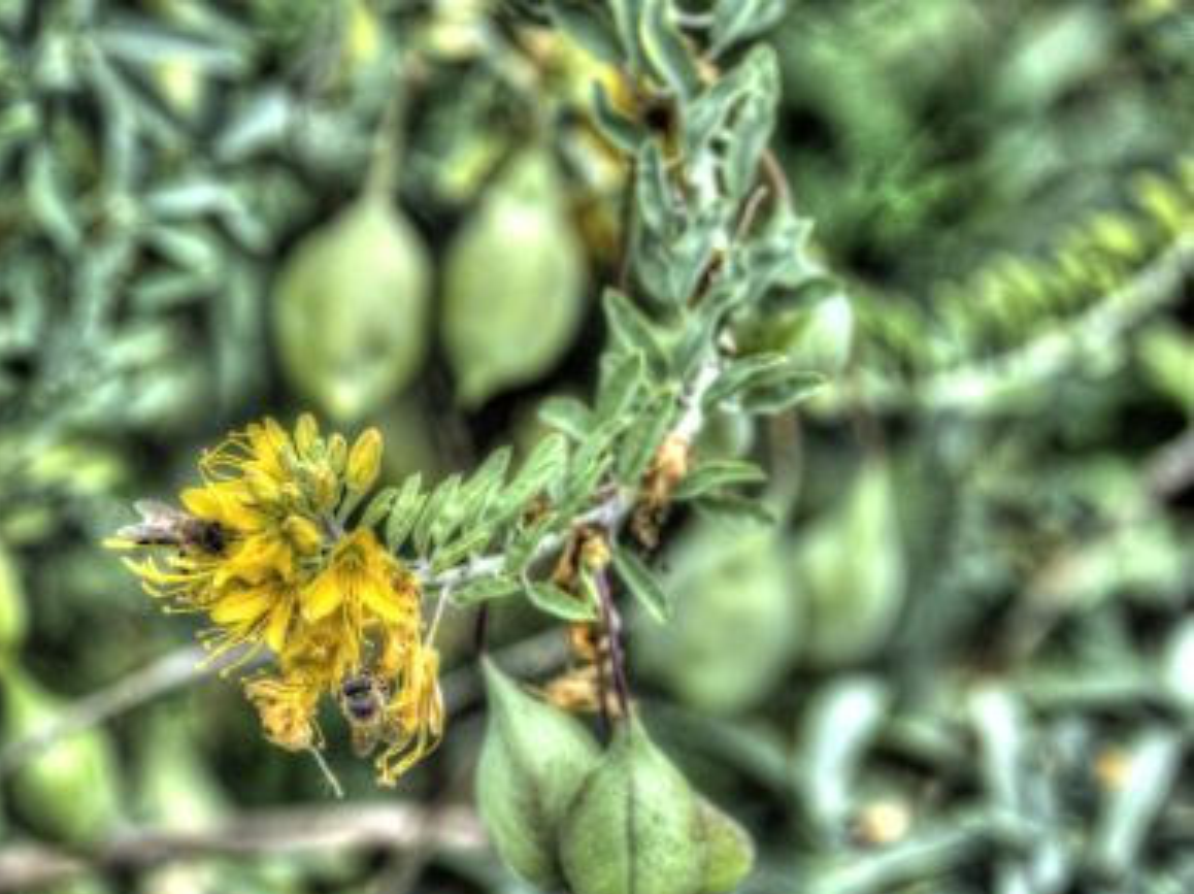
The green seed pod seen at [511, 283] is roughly 23 millimeters across.
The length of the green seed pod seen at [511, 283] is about 40 millimeters.
